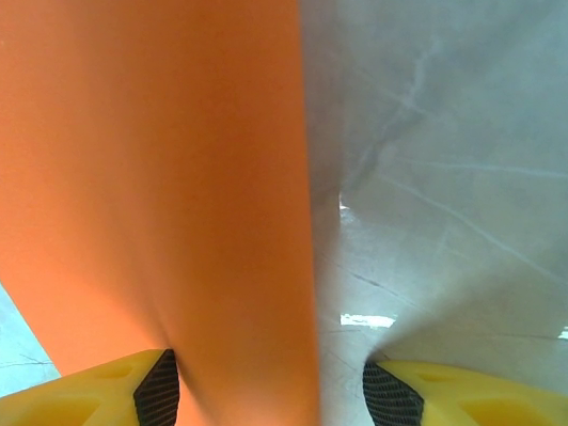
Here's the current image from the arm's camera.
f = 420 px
does the camera sit more than 100 millimeters from the paper at (150, 146)
Yes or no?

no

Is the camera more than 200 millimeters away from the spot at pixel (171, 359)? Yes or no?

no

Please report the distance between the lens and the spot at pixel (540, 89). A rough figure will do.

45 millimeters

